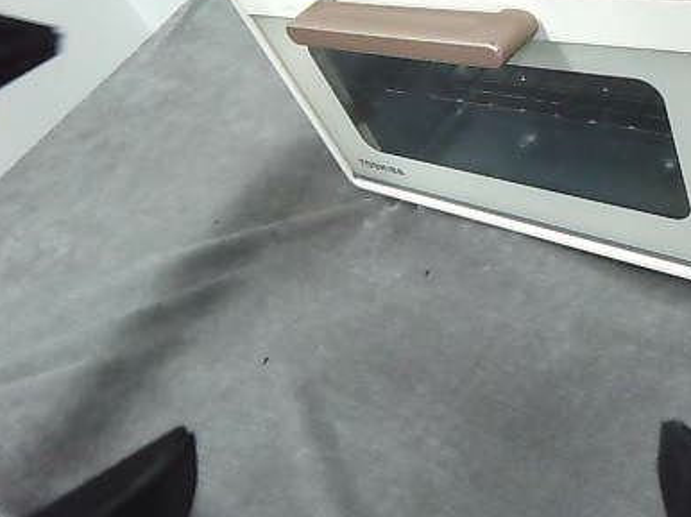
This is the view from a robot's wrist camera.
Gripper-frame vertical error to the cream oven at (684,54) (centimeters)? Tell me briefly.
The gripper should go 3.4 centimeters up.
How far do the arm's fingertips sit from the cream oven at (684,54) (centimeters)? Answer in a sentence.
From the fingertips, the distance to the cream oven at (684,54) comes to 22.7 centimeters.
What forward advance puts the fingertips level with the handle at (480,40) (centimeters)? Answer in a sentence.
Measured along the approach axis, the fingertips are short of the handle at (480,40) by 23.0 centimeters.
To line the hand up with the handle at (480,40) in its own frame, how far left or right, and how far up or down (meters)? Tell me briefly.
Move 0.021 meters right and 0.036 meters up.
